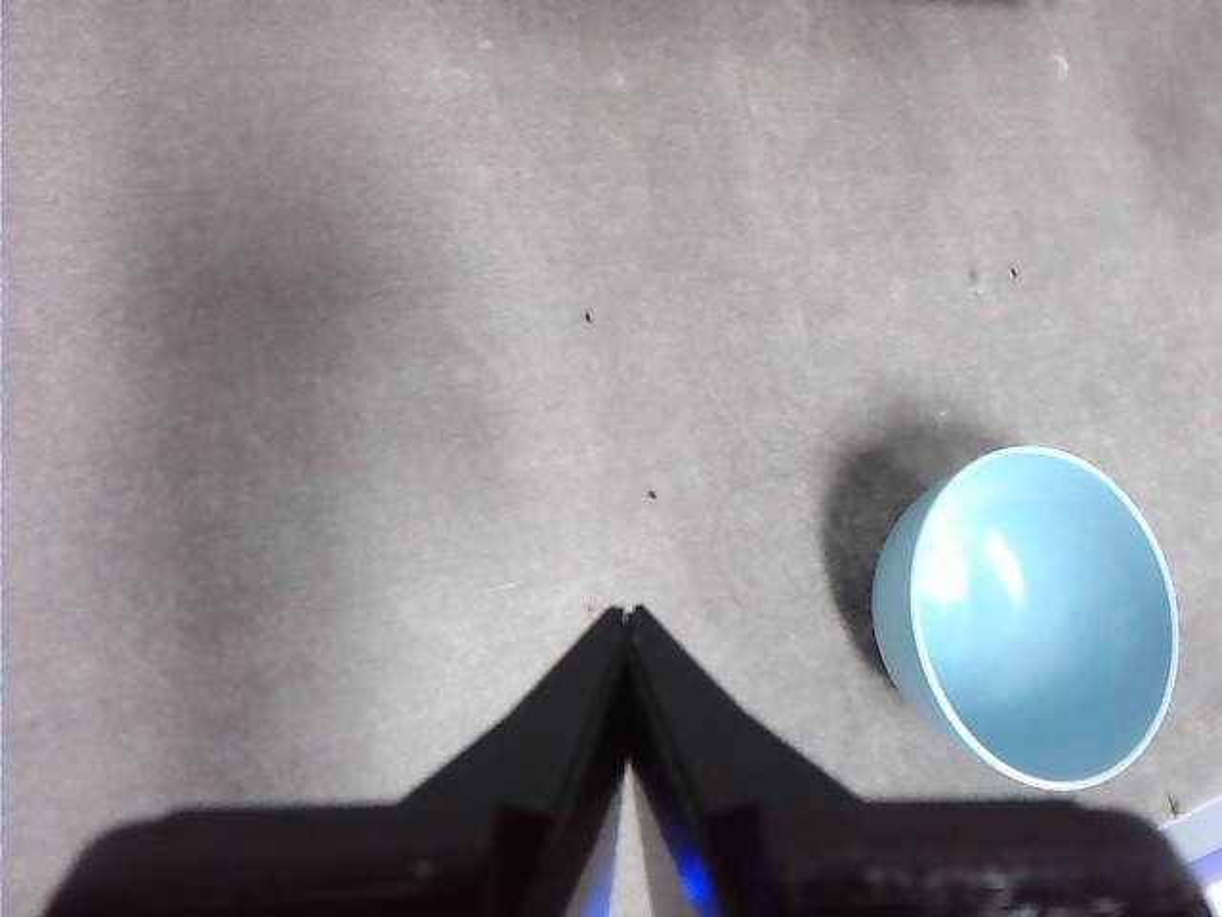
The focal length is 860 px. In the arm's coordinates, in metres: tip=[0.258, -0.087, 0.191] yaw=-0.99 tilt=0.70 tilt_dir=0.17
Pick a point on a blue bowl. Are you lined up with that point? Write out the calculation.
Blue bowl: at (1030, 618)
Where the gripper would land if it went straight down: (457, 688)
Error right in the picture ~ 0.234 m
Error up in the picture ~ 0.029 m
Picture right, in the arm's axes = (cos(yaw), sin(yaw)) = (cos(-0.99), sin(-0.99)) = (0.549, -0.836)
Picture up, in the arm's axes = (-sin(yaw), cos(yaw)) = (0.836, 0.549)
Move = error right * picture right + error up * picture up = 0.234 * (0.549, -0.836) + 0.029 * (0.836, 0.549) = (0.153, -0.180) m
Goal = tip + move = (0.258, -0.087) + (0.153, -0.180) = (0.411, -0.267) m
Distance to move = sqrt(0.153**2 + (-0.180)**2) = 0.236 m
Lined up (within 0.02 m)? 0.236 >= 0.02, so no
